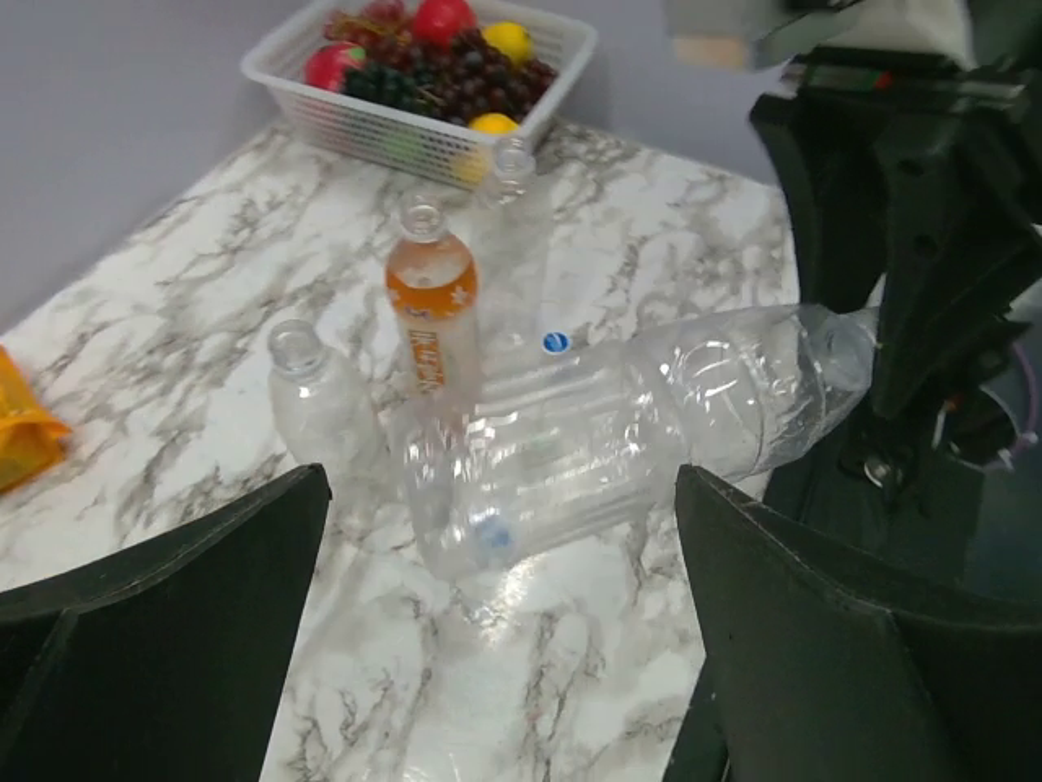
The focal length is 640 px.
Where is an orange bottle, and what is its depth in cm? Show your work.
Position in the image: (432, 272)
Edge pixels: (390, 296), (476, 293)
Span in pixels = sqrt((476 - 390)^2 + (296 - 293)^2) = 86 px
Actual span ≈ 5.8 cm
Depth = focal length * actual span / span in pixels = 640 * 5.8 / 86 = 43.2 cm
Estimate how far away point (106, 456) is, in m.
0.542
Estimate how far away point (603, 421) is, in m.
0.209
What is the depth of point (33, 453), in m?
0.516
